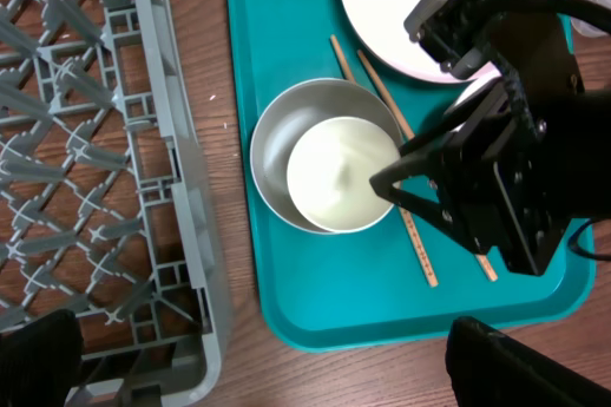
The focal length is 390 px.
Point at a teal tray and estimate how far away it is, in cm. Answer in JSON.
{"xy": [349, 299], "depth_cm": 34.1}
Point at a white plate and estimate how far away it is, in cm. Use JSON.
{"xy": [378, 1], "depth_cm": 33.8}
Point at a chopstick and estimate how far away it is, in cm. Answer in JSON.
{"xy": [422, 254], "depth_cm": 34.2}
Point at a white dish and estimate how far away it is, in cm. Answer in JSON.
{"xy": [343, 151], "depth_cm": 25.6}
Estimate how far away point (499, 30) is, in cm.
15.4
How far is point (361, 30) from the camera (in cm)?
32.6
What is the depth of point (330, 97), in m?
0.304
